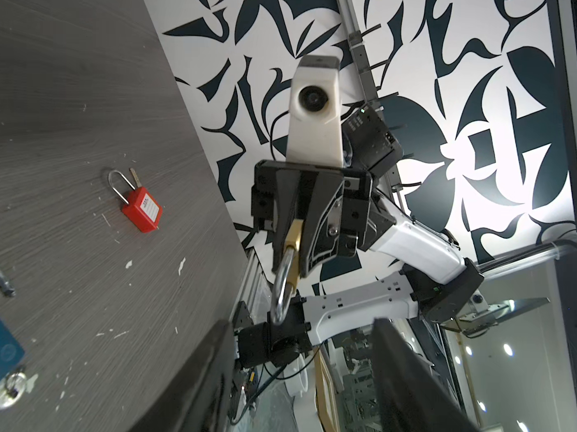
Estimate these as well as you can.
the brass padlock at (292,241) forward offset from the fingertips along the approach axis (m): 0.069
